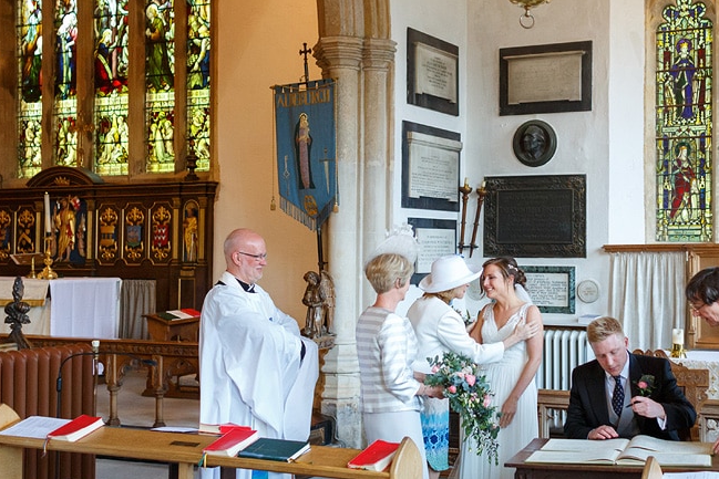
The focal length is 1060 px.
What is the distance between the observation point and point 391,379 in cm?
472

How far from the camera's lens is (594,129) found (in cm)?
899

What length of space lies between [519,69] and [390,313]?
502 cm

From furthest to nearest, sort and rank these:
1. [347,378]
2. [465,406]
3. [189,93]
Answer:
[189,93]
[347,378]
[465,406]

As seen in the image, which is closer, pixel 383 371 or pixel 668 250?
pixel 383 371

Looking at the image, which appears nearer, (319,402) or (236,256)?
(236,256)

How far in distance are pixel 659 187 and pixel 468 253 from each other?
1828 mm

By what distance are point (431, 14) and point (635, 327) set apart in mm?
3190

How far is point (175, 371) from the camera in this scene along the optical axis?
9.34 meters

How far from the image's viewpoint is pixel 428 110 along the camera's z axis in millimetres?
8922

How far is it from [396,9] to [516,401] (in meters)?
4.28

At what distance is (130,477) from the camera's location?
24.1 ft

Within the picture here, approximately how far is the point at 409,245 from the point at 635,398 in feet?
7.12

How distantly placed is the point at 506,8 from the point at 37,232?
6.24 meters

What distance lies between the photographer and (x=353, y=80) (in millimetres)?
8401

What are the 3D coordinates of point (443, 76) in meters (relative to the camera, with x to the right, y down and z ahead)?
(0.73, -1.42, 9.16)

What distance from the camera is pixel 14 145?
13.4 m

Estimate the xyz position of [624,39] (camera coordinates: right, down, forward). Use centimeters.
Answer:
(233, -177, 911)

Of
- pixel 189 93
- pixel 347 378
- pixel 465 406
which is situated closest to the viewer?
pixel 465 406

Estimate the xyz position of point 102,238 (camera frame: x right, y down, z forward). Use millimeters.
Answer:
(-2829, -20, 12158)

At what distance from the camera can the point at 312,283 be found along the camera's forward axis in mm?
8270

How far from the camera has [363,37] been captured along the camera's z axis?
8403 mm

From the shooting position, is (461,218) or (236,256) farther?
(461,218)
